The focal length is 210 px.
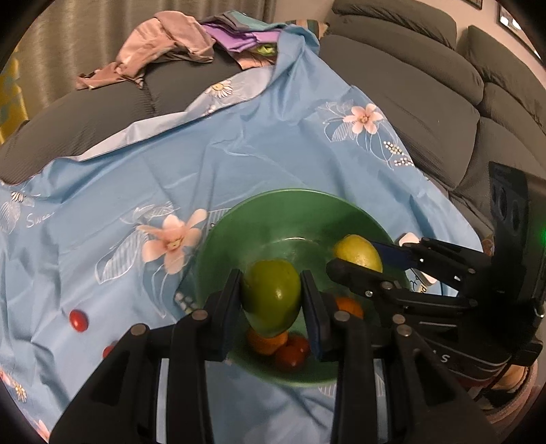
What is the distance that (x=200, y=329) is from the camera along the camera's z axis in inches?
2.69

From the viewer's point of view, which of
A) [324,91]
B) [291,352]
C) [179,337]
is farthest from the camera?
[324,91]

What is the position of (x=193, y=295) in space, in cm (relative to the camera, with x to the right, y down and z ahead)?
(-8.5, 7.7, 20.2)

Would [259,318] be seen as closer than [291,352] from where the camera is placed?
Yes

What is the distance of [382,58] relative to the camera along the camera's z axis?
481 millimetres

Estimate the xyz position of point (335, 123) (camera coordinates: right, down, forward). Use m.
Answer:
(0.171, -0.277, 0.517)

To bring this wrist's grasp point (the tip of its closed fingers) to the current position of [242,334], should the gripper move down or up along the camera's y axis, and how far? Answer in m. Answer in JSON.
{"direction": "down", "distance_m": 0.079}

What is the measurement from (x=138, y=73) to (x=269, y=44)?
1.169 feet

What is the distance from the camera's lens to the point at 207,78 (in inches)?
17.10

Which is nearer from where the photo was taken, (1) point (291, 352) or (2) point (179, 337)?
(2) point (179, 337)

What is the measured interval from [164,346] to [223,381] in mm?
161

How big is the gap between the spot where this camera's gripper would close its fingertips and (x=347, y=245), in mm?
58

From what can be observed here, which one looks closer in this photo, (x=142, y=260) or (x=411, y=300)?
(x=411, y=300)

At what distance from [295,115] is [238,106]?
6.58 inches

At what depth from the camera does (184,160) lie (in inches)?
14.64

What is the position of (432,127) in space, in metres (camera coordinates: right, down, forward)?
(0.486, -0.293, 0.452)

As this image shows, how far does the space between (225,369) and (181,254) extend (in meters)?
0.137

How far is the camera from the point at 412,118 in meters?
0.471

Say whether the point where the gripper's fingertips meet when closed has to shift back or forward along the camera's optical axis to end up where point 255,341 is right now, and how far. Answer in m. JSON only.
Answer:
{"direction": "forward", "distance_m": 0.046}

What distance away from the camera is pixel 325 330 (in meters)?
0.070

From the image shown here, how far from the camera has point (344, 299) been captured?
0.208 meters

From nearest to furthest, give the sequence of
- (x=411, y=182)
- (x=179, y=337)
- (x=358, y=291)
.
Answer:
(x=179, y=337)
(x=358, y=291)
(x=411, y=182)

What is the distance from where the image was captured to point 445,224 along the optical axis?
14.51 inches

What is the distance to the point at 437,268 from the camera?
0.124 m

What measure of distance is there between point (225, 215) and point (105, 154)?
37.5 centimetres

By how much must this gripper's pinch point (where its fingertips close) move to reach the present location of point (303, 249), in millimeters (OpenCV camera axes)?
(39, -1, 140)

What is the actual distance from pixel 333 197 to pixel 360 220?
43 mm
